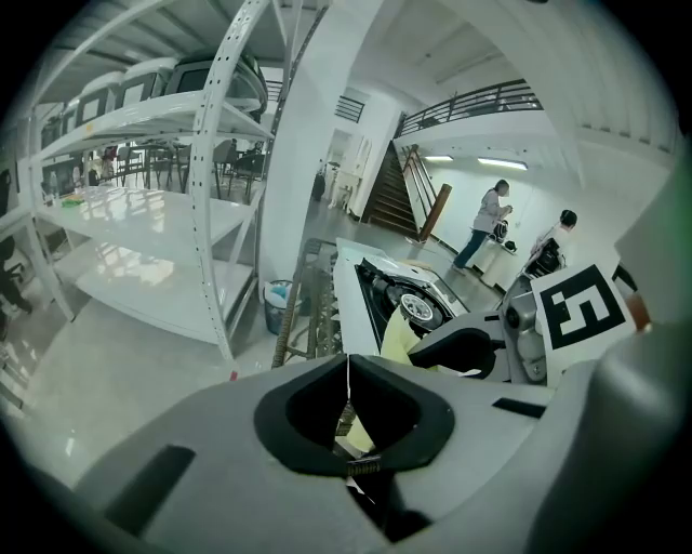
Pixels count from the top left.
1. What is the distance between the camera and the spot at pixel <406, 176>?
4.01 m, roughly.
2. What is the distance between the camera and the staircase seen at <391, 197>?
3.43 m, roughly.
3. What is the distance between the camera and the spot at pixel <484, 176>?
2.63 m, roughly.
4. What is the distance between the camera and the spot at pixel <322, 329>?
0.30 m, roughly.
